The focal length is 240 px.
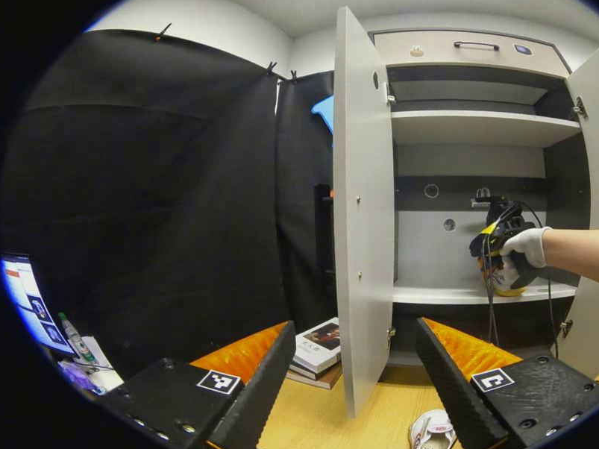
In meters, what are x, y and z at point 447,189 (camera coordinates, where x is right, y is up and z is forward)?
(0.409, 0.113, 0.564)

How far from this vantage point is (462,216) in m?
0.549

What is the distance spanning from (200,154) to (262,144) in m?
0.283

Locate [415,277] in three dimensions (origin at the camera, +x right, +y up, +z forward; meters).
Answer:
(0.342, -0.185, 0.637)

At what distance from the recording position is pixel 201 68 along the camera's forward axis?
2.181ft

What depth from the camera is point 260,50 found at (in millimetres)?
1117

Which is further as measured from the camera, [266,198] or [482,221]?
[266,198]

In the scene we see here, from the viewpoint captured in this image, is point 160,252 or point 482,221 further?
point 160,252

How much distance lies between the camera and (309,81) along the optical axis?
3.087 feet

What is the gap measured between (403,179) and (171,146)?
76.4 centimetres

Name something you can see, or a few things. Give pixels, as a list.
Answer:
- drawer (471, 47)
- lit screen (27, 304)

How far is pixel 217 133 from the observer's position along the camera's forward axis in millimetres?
798

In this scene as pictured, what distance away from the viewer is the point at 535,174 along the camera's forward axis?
41.1 centimetres

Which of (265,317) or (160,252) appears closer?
(160,252)

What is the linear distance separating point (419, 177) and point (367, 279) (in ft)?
1.583

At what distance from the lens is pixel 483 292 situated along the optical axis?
0.357m

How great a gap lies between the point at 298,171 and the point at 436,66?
0.725 metres

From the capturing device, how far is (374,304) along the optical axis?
29.9cm
